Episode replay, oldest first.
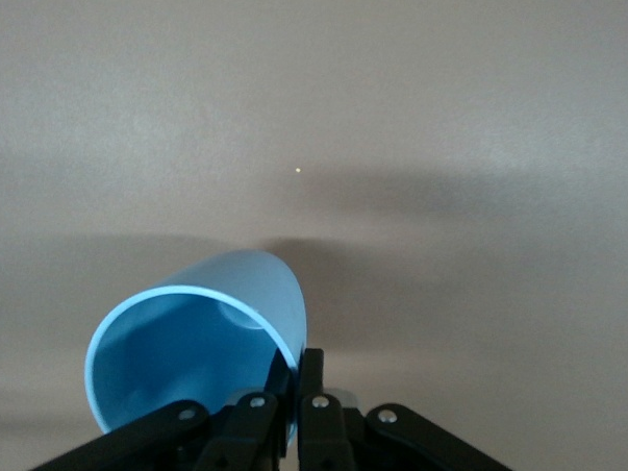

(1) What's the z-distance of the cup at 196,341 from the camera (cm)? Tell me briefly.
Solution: It's 20.2 centimeters away.
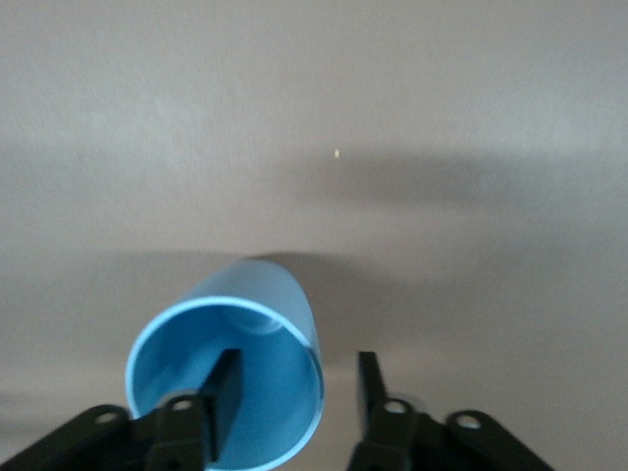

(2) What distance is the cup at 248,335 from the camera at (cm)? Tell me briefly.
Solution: It's about 25.7 centimeters away.
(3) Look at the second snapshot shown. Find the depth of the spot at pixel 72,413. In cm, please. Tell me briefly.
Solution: 27.3 centimeters or so.
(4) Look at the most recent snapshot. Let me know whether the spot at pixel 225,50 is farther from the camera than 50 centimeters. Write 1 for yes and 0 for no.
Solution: 0
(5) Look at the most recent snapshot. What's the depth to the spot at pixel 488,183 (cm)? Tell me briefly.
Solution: Looks like 24.7 centimeters.
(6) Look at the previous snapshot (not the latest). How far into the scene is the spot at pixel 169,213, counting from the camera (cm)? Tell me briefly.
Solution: I'd say 27.0 centimeters.
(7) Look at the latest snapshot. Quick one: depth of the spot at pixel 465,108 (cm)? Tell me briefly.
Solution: 23.8 centimeters.
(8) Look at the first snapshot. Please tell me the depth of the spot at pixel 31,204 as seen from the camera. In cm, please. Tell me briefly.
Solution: Roughly 26.4 centimeters.
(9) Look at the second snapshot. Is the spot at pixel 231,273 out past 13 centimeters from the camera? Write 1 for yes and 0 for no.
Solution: 1
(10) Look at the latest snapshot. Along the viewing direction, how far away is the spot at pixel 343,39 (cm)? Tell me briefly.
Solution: Depth: 22.9 centimeters.
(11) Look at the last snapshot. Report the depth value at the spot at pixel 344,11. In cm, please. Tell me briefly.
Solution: Depth: 22.7 centimeters.
